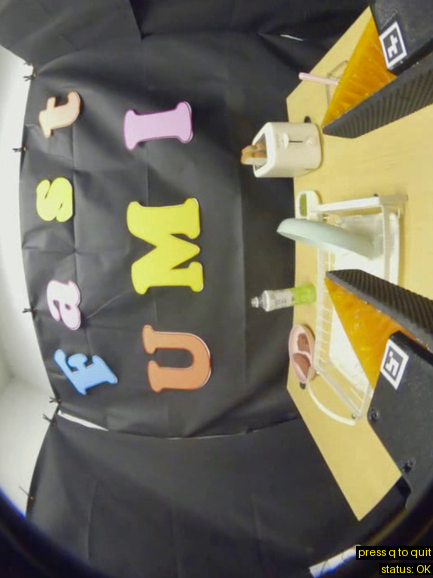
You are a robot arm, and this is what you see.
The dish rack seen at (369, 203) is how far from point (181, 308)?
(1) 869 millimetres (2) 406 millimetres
1
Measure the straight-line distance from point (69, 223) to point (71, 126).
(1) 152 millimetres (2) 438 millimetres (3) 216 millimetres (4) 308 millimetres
2
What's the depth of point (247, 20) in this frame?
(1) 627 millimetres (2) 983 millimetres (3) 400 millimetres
1
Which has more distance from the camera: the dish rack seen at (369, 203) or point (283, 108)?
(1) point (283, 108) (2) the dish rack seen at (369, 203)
1
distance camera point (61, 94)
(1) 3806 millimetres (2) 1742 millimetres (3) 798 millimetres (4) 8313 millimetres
3
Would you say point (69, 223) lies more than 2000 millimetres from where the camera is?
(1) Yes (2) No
2
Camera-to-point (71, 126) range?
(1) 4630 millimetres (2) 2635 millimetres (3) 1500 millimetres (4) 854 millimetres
4
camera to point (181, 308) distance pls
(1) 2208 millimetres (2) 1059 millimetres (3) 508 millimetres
2
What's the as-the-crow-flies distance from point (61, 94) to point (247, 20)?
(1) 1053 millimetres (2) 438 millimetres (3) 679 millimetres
1
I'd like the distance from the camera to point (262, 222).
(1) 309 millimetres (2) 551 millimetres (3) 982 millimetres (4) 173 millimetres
3
